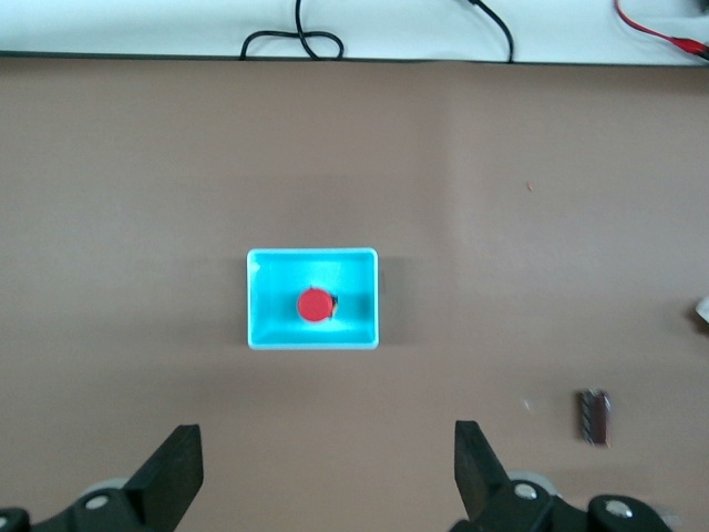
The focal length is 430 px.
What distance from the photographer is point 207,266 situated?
1.792 ft

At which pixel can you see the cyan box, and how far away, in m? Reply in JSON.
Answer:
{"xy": [256, 302], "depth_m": 0.496}

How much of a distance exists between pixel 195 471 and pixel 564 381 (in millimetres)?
509

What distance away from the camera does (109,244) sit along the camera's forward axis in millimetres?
548

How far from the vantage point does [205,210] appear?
0.55m

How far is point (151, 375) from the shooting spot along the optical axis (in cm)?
54.4

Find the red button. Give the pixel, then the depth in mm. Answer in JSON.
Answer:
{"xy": [316, 305], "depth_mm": 465}

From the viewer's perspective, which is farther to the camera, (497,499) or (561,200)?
(561,200)

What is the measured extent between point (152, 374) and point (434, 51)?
1.800ft

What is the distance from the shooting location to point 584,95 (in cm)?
54.4

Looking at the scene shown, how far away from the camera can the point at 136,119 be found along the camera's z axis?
0.55 m

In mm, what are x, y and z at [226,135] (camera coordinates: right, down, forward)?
(-169, -173, 549)

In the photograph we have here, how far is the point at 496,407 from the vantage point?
538mm

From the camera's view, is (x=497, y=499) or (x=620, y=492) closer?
(x=497, y=499)

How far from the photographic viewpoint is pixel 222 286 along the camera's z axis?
0.55 metres

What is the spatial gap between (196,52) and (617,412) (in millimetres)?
708

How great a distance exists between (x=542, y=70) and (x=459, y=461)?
553 millimetres

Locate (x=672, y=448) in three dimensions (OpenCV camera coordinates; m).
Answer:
(0.396, 0.223, 0.535)
